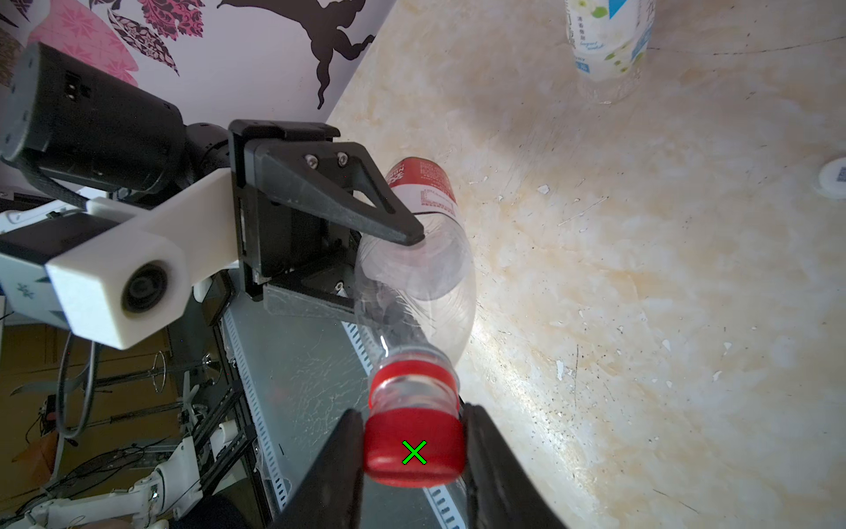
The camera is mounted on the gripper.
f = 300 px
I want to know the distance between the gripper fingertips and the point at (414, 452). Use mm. 18 mm
